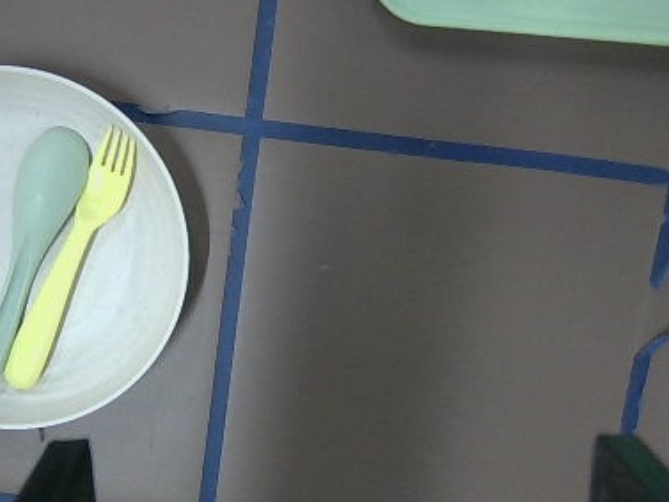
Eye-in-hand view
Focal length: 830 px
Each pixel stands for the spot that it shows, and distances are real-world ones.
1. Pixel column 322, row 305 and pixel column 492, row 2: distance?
19 cm.
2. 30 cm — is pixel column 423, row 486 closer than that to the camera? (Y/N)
N.
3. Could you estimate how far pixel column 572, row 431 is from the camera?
49 cm.
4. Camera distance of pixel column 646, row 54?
46 cm.
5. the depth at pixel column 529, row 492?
50 cm.
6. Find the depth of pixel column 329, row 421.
49 cm.
